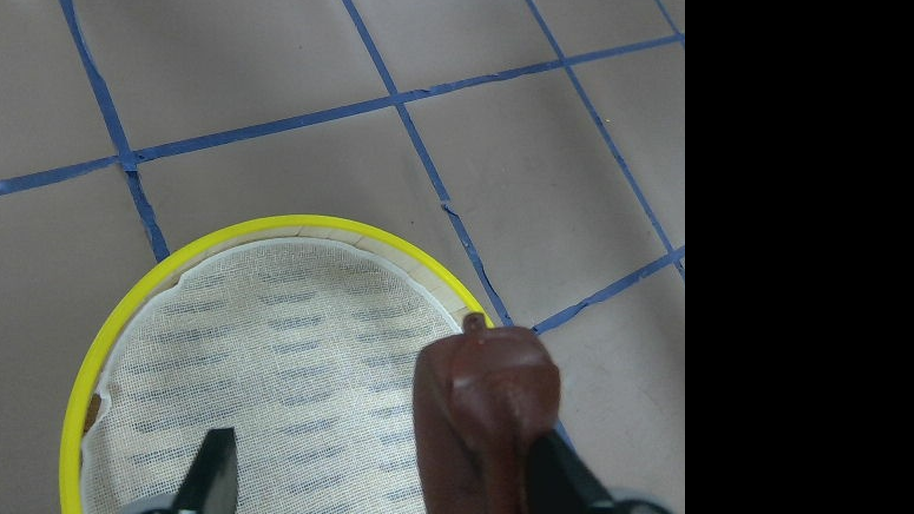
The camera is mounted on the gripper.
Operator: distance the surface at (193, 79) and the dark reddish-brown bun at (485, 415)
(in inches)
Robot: 14.3 inches
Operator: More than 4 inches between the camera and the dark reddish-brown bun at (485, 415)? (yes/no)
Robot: yes
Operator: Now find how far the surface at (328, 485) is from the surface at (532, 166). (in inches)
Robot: 14.9 inches
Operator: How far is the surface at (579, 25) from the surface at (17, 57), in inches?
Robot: 22.9 inches
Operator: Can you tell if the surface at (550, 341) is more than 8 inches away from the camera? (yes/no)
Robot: yes
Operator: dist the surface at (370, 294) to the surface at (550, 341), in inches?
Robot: 9.3 inches
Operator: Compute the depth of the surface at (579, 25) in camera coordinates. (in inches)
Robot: 25.1 inches
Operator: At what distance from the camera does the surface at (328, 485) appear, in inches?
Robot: 10.9 inches
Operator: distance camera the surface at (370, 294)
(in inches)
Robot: 12.3 inches
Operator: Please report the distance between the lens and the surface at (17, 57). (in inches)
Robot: 14.8 inches
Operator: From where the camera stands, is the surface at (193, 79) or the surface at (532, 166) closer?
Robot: the surface at (193, 79)
